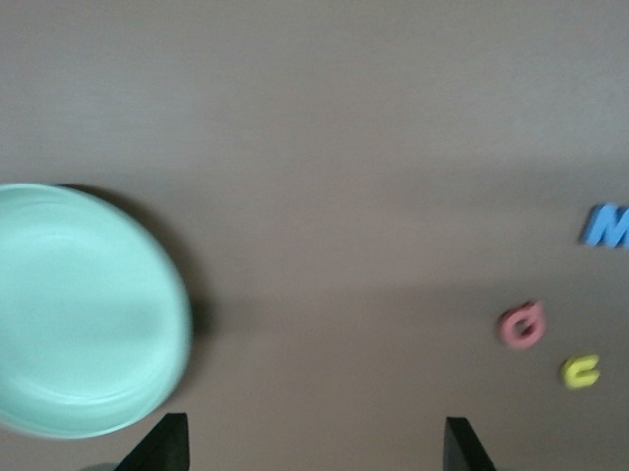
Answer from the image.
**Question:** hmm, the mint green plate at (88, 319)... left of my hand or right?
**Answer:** Left

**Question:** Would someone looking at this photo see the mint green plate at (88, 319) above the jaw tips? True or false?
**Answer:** True

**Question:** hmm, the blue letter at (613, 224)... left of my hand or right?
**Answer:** Right

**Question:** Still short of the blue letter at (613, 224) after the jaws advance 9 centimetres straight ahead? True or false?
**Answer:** True

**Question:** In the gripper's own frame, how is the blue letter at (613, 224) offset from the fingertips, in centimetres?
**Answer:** Right 21.6 centimetres, up 8.5 centimetres, forward 17.5 centimetres

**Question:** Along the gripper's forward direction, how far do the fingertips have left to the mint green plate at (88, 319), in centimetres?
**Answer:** 18.1 centimetres

